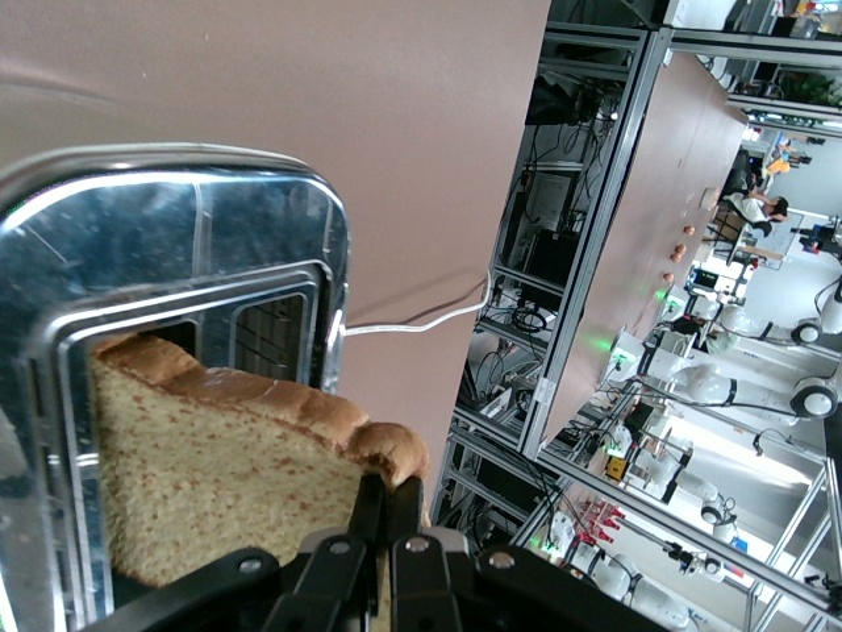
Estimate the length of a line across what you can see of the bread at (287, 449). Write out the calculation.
Actual span ≈ 11.0 cm
Edge pixels: (102, 464), (419, 439)
Span in pixels = sqrt((419 - 102)^2 + (464 - 439)^2) = 318 px
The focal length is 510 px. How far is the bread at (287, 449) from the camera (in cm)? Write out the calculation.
Depth = focal length * actual span / span in pixels = 510 * 11.0 / 318 = 17.6 cm
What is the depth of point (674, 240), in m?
2.096
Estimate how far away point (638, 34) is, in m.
1.130
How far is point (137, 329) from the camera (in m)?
0.161
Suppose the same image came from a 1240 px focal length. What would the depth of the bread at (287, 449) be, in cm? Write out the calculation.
Depth = focal length * actual span / span in pixels = 1240 * 11.0 / 318 = 42.9 cm
